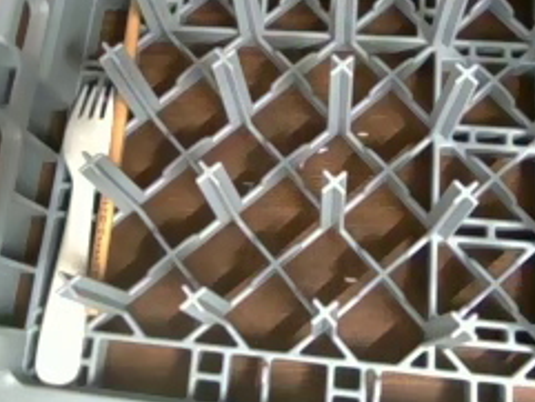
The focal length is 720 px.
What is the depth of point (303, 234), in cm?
38.7
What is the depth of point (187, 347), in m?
0.358
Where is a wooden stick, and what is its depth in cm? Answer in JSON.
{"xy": [134, 16], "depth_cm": 41.8}
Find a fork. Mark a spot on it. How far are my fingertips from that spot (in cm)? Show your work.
Where the fingertips would meet: pixel (231, 372), depth ≈ 9.5 cm
Fork: pixel (89, 123), depth ≈ 39.6 cm
Ahead = object depth − fingertip depth = 39.6 − 9.5 = 30.1 cm
Right of the fingertips ≈ -7.8 cm
Down from the fingertips ≈ -2.6 cm
Total distance = √(ahead² + right² + down²) = √(30.1² + (-7.8)² + (-2.6)²) = 31.2 cm
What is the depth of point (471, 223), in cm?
36.2
